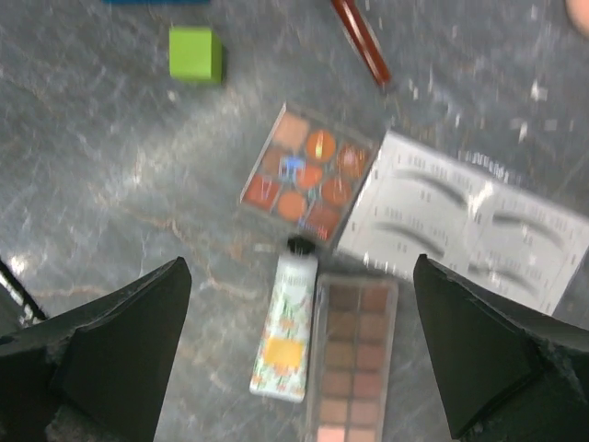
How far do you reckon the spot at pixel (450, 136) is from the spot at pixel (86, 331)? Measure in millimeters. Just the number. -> 230
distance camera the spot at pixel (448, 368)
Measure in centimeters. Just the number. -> 11.2
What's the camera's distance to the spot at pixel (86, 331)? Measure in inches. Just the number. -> 3.2
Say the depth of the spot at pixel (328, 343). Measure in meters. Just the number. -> 0.266
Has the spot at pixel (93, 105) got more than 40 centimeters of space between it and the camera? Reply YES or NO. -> NO.
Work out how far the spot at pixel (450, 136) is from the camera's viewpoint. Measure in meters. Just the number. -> 0.248
